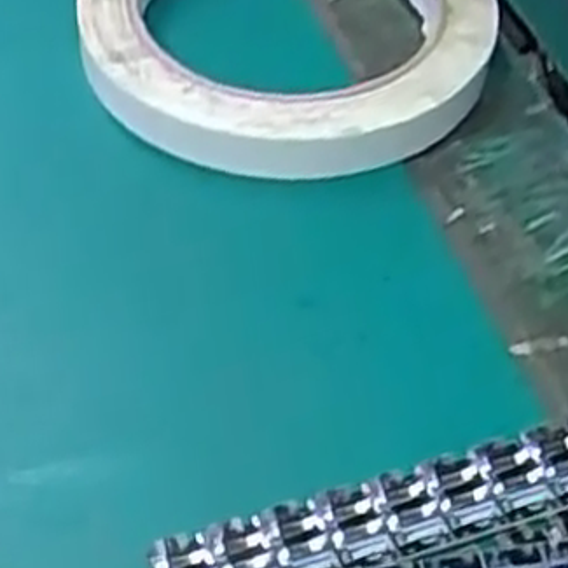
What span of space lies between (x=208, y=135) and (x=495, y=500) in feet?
0.36

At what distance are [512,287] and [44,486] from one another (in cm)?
11.3

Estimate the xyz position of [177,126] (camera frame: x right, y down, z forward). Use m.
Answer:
(-0.025, -0.037, 0.298)

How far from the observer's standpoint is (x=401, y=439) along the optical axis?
0.25 meters

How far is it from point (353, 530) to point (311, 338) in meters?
0.05

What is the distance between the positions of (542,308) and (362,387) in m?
0.05

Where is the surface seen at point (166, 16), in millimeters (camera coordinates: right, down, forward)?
(-32, -72, 348)

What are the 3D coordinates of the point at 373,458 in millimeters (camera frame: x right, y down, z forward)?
(17, 34, 244)

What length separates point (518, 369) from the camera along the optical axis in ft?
0.88

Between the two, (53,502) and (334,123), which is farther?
(334,123)

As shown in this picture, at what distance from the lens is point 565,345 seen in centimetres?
27.2

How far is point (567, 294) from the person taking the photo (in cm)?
28.2

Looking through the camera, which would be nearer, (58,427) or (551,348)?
(58,427)

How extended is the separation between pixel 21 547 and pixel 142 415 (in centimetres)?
3.8

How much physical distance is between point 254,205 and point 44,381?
0.230 feet

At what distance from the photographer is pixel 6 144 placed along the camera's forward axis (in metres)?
0.31

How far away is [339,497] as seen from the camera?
0.24 metres

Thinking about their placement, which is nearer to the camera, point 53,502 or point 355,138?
point 53,502

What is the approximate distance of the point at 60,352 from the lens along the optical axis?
263mm

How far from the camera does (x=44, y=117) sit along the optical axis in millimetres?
315

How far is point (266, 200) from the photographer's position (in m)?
0.30
